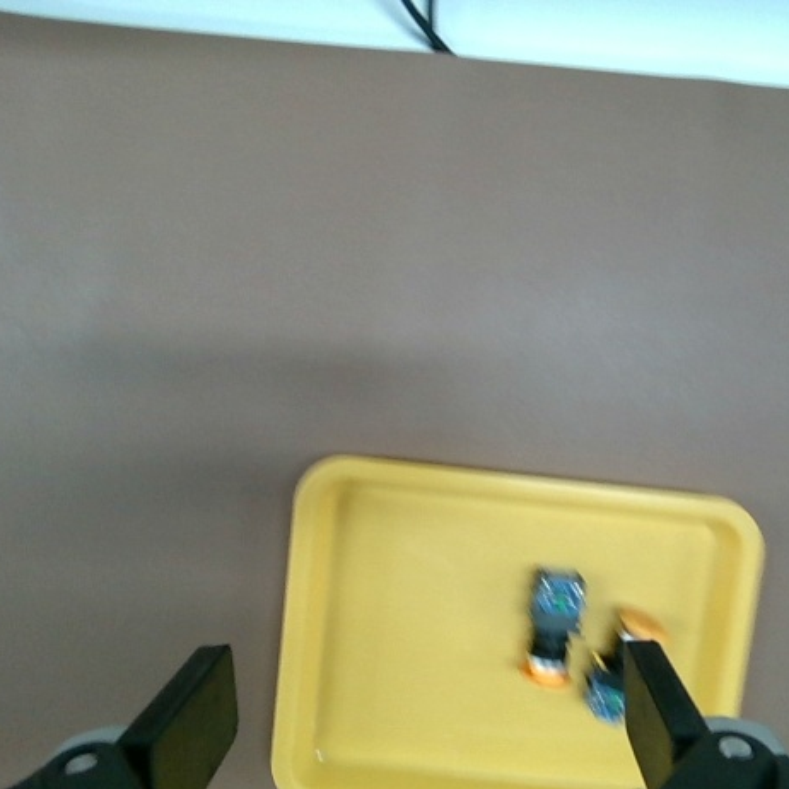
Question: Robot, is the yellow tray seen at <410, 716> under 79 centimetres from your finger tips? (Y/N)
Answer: Y

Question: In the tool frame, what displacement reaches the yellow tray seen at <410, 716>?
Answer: left by 3.4 centimetres, then down by 21.1 centimetres, then forward by 31.7 centimetres

